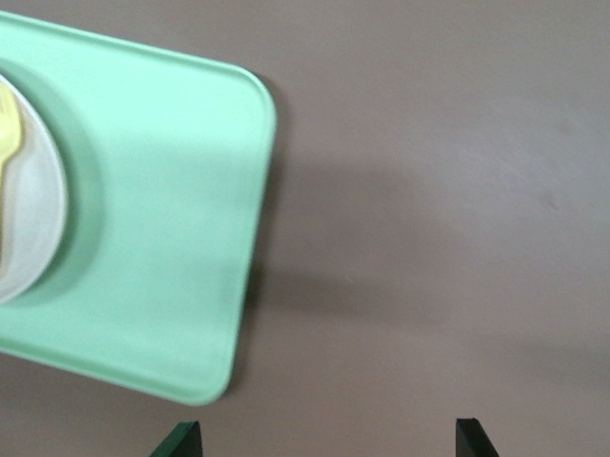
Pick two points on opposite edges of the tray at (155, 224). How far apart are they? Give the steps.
Real span ≈ 27.3 cm
Edges: (82, 374), (141, 45)
Span in pixels = √((141 − 82)² + (374 − 45)²) = 334 px
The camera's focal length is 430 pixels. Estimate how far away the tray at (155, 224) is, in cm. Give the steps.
Distance from the camera = focal length × real span / span in pixels = 430 × 27.3 / 334 = 35.1 cm
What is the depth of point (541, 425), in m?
0.34
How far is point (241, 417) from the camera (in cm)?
36.8
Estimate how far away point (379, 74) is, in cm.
29.9
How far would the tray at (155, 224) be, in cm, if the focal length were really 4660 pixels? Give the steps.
Distance from the camera = focal length × real span / span in pixels = 4660 × 27.3 / 334 = 380.9 cm
